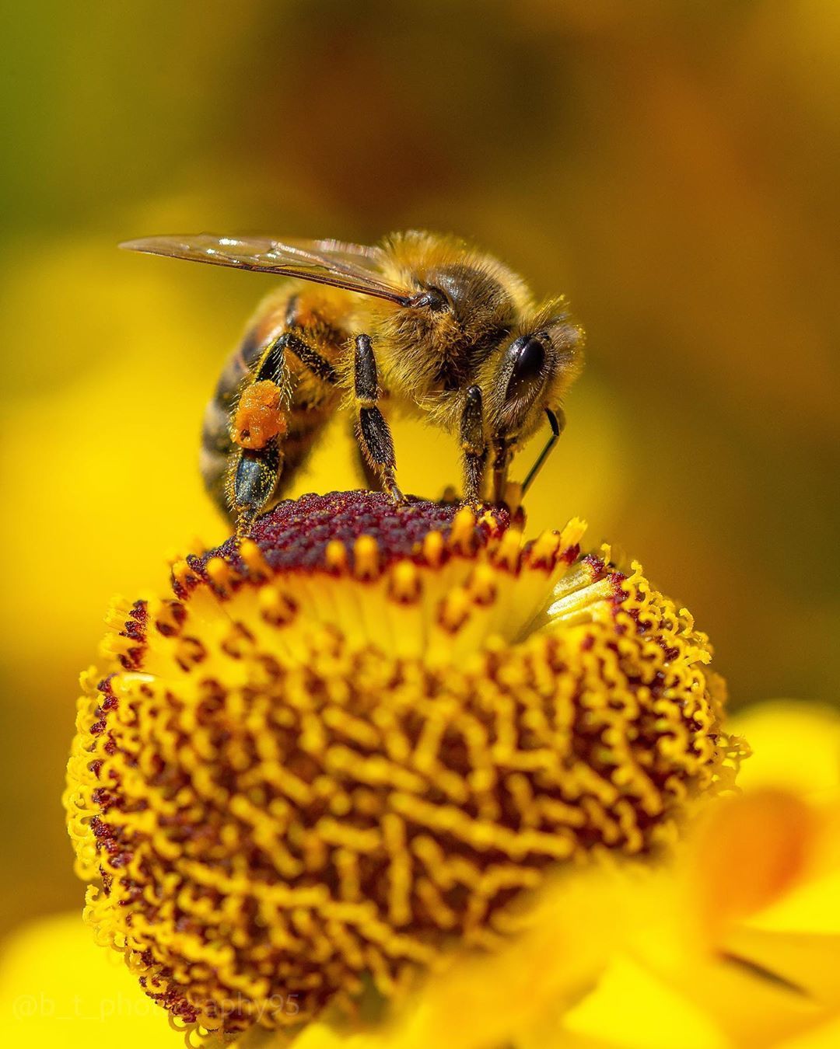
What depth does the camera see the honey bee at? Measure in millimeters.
60 mm
